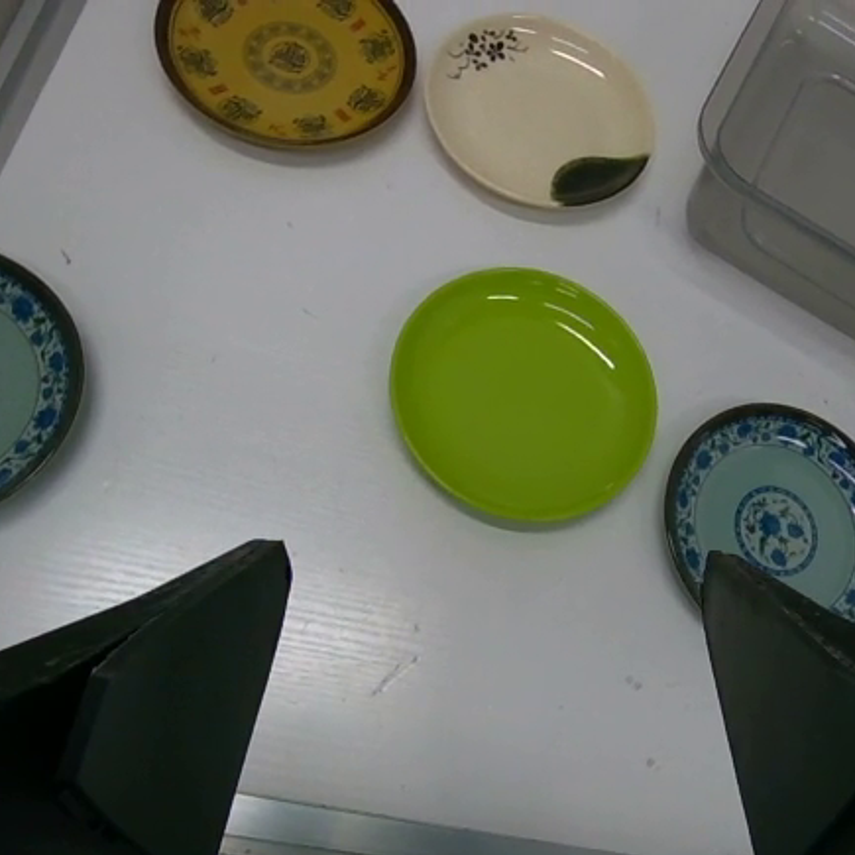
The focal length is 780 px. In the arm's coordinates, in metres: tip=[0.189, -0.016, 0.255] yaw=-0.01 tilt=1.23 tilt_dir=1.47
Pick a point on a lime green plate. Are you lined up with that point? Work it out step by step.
Lime green plate: at (523, 388)
Spot straight below the gripper: (384, 674)
Error right in the image ≈ 0.067 m
Error up in the image ≈ 0.159 m
Image right, in the arm's axes = (cos(yaw), sin(yaw)) = (cos(-0.01), sin(-0.01)) = (1.000, -0.010)
Image up, in the arm's axes = (-sin(yaw), cos(yaw)) = (0.010, 1.000)
Move = error right × image right + error up × image up = 0.067 × (1.000, -0.010) + 0.159 × (0.010, 1.000) = (0.069, 0.158) m
Target = tip + move = (0.189, -0.016) + (0.069, 0.158) = (0.258, 0.142) m
Distance to move = √(0.069² + 0.158²) = 0.172 m
Lined up (within 0.02 m)? 0.172 ≥ 0.02, so no
